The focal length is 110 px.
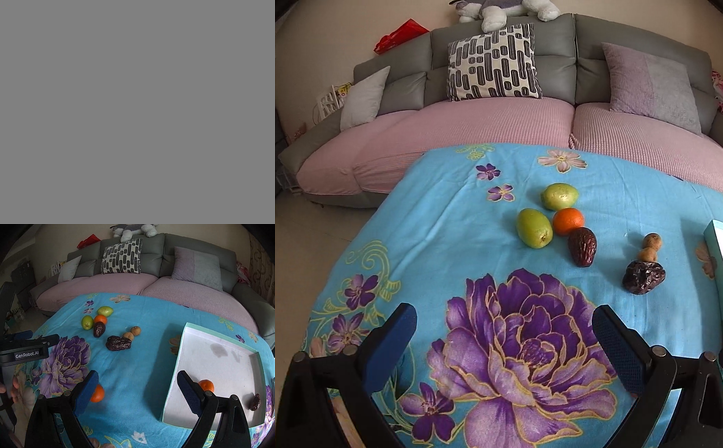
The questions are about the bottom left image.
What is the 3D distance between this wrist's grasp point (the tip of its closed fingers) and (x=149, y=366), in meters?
0.081

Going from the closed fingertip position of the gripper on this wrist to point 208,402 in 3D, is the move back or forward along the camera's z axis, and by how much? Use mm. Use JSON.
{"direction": "back", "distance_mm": 74}

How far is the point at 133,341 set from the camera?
0.253 meters

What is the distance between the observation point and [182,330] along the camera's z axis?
0.902ft

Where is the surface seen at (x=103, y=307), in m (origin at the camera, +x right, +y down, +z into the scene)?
(-0.111, -0.113, 0.319)

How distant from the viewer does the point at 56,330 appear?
0.293 meters

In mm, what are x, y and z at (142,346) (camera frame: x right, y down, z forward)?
(13, 8, 244)

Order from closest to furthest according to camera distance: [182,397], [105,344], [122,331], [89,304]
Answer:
[182,397]
[105,344]
[122,331]
[89,304]

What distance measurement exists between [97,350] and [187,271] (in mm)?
757

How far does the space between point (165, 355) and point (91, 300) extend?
39.3cm

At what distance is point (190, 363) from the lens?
20.0cm

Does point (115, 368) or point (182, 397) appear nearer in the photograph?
point (182, 397)

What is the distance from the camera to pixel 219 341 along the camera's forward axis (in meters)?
0.228

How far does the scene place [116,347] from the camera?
0.222m

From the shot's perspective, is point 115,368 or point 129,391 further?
point 115,368

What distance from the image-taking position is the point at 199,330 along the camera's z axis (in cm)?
24.1

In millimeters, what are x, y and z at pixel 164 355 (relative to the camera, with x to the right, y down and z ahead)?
(60, 28, 223)

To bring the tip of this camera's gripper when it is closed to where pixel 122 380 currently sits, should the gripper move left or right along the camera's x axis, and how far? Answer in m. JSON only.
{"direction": "left", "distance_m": 0.028}

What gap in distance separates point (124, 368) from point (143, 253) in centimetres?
107.8

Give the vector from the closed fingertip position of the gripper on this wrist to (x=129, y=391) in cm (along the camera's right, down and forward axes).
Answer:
(-1.5, 5.0, 4.3)

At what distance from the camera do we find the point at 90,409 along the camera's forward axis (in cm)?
14.8

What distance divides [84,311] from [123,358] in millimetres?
267

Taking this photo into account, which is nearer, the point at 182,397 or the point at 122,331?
the point at 182,397

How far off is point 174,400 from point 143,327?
20.2 cm

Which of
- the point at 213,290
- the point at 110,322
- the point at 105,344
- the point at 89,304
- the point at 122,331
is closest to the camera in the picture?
the point at 105,344

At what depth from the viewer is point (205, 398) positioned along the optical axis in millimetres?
62

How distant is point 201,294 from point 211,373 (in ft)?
1.465
